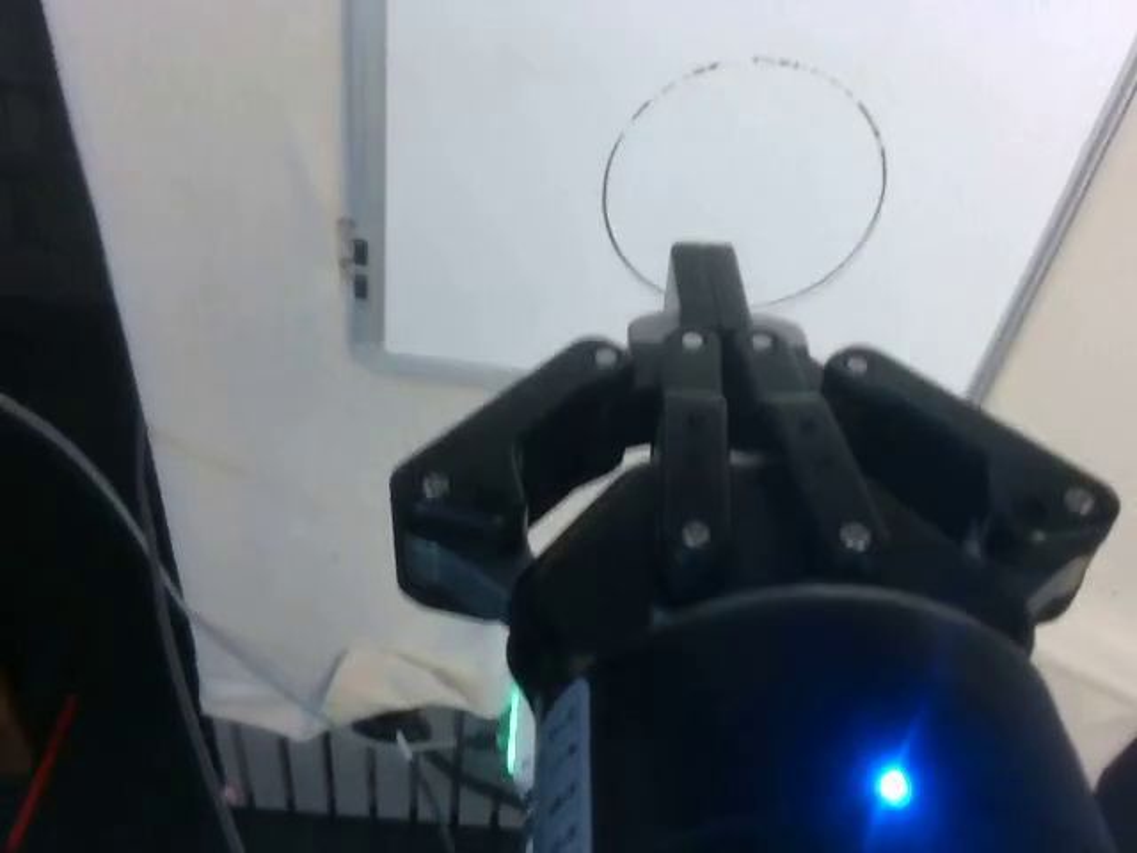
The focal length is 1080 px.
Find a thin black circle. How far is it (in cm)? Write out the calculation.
Pixel: (748, 178)
Endpoints: (610, 154), (883, 202)
Apparent size = sqrt((883 - 610)^2 + (202 - 154)^2) = 277 px
Actual size ≈ 15.1 cm
Distance = focal length * actual size / apparent size = 1080 * 15.1 / 277 = 58.9 cm
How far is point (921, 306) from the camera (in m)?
0.64
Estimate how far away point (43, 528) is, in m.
1.20
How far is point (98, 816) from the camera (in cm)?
107.4
